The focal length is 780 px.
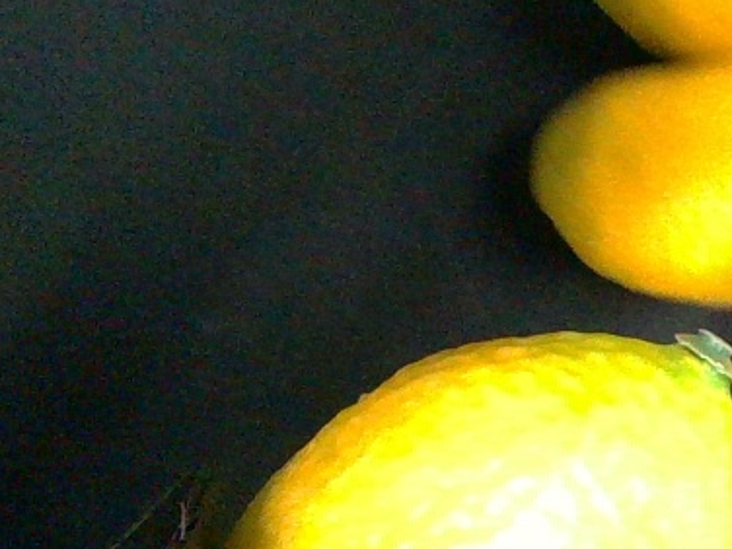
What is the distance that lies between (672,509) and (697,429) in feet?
0.033

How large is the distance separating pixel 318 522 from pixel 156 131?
18.7 centimetres

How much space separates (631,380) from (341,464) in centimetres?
3.1

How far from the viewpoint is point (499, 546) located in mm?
68

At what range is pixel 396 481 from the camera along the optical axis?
2.88 inches

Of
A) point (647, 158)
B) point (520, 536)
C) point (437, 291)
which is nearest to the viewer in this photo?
point (520, 536)

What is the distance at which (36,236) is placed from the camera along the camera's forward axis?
0.238 meters

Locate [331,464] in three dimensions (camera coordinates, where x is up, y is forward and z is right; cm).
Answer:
(-1.9, 7.9, -0.3)

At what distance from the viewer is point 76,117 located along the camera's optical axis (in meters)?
0.243

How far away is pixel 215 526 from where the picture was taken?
90 mm

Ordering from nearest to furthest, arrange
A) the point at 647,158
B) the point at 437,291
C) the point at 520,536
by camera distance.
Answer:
the point at 520,536 → the point at 647,158 → the point at 437,291

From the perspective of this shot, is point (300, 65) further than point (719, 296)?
Yes

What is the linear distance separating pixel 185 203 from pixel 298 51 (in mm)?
56

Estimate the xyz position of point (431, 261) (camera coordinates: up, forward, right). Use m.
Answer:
(0.003, 0.217, 0.018)

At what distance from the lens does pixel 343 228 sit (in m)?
0.224

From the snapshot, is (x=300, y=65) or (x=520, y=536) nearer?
(x=520, y=536)

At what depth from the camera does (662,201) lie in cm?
16.1

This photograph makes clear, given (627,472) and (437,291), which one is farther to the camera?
(437,291)

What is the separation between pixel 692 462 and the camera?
0.075m

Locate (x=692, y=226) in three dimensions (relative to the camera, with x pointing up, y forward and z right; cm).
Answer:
(1.0, 15.9, 6.8)

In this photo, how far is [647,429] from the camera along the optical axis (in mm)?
75

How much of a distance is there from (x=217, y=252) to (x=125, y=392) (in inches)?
1.90
